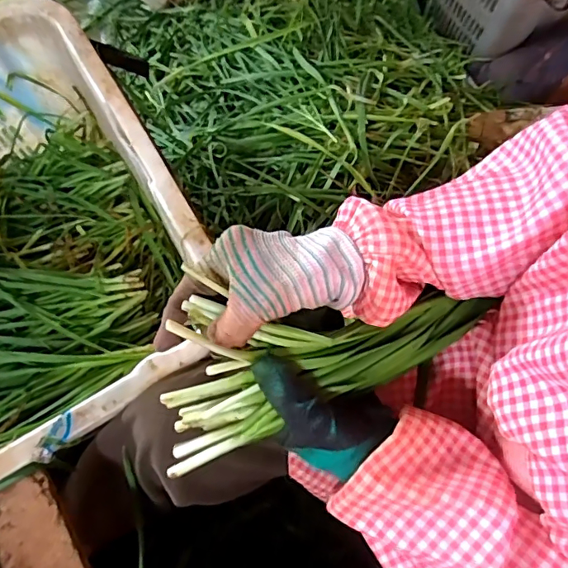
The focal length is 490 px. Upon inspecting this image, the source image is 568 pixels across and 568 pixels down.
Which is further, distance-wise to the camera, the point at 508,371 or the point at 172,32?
the point at 172,32

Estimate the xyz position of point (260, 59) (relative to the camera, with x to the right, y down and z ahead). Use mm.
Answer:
(-36, -346, 749)

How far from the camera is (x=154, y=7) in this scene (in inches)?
37.66

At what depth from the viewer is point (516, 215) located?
340 millimetres

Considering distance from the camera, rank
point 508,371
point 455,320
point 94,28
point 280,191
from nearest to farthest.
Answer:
point 508,371, point 455,320, point 280,191, point 94,28

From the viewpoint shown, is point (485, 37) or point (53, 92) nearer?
point (53, 92)

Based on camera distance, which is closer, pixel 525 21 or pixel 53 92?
pixel 53 92

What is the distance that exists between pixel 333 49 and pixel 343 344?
22.15 inches

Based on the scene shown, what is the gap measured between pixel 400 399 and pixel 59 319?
0.40 m

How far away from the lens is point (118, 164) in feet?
2.24

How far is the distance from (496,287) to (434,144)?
1.128ft

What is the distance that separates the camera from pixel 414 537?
1.045ft

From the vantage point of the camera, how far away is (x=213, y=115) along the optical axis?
761 mm

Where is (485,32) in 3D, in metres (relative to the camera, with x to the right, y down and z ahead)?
(0.344, -0.429, 0.830)

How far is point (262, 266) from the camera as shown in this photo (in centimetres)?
32.4

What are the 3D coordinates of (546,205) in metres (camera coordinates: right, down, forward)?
(0.171, -0.051, 0.318)

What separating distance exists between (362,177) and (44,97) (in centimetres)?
43.3

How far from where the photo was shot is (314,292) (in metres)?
0.33

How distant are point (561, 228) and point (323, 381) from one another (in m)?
0.19

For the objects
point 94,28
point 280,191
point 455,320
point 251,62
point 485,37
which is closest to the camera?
point 455,320

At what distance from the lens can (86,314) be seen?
0.58 m

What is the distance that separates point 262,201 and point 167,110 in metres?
0.26

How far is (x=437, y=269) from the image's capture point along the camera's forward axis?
1.151ft
